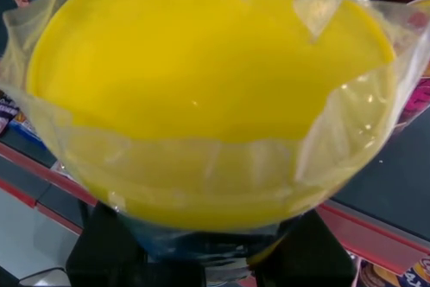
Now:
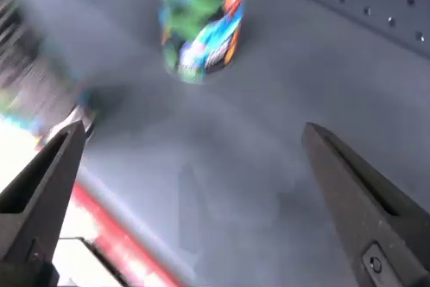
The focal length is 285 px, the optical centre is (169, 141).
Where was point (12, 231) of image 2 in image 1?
on the gripper
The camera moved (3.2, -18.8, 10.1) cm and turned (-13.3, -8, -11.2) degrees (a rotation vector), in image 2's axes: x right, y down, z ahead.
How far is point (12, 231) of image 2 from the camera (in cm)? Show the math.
Same point in image 1: it moves with the camera, so can't triangulate
Depth: about 7.1 cm
